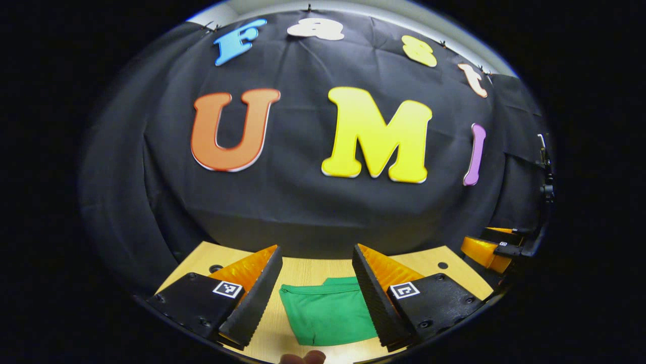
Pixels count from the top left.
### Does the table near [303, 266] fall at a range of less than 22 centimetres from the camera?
No.

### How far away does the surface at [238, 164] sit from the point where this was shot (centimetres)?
Roughly 40.5 centimetres.

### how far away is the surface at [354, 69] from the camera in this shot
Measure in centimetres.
Roughly 36.7 centimetres.

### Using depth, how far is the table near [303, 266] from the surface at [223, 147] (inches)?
Roughly 19.1 inches.

